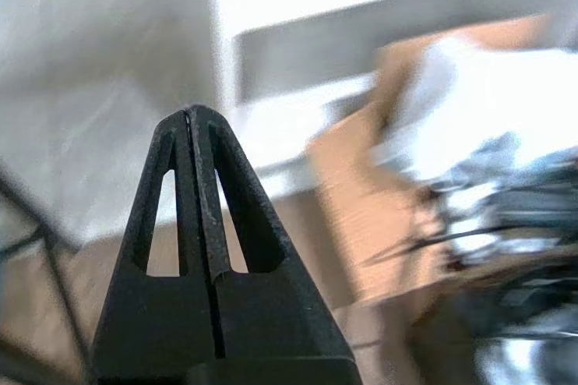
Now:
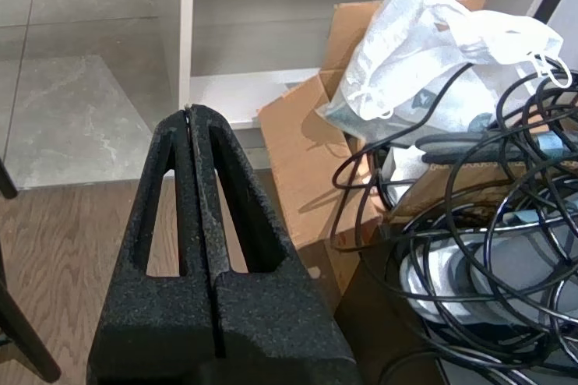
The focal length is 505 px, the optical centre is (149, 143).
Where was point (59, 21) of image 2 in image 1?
[79, 39]
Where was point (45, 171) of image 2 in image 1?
[101, 218]
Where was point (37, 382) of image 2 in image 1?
out of view
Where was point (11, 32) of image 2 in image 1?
[34, 59]
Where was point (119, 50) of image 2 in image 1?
[147, 66]
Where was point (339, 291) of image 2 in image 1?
[408, 315]
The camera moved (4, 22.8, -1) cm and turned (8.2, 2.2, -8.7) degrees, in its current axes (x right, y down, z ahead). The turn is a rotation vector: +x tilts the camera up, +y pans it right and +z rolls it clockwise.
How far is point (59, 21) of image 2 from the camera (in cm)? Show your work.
Match in image 1: (79, 39)
Lens distortion: small
Without the rotation = (79, 39) rotated by (-8.2, -2.2, 8.7) degrees = (72, 101)
Disparity in y = 101 - 21 = 80 px
Pixels from centre = 101 - 143 = -42 px
Depth = (focal length × move down - pixels from centre × move ahead) / disparity = (505 × 22.8 - (-42) × (-1)) / 80 = (11514 - 42) / 80 = 11472 / 80 = 143.4 cm
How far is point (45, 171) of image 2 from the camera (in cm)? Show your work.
Match in image 1: (101, 218)
Lens distortion: small
Without the rotation = (101, 218) rotated by (-8.2, -2.2, 8.7) degrees = (63, 284)
Disparity in y = 284 - 171 = 113 px
Pixels from centre = 284 - 143 = 141 px
Depth = (focal length × move down - pixels from centre × move ahead) / disparity = (505 × 22.8 - 141 × (-1)) / 113 = (11514 - (-141)) / 113 = 11655 / 113 = 103.1 cm
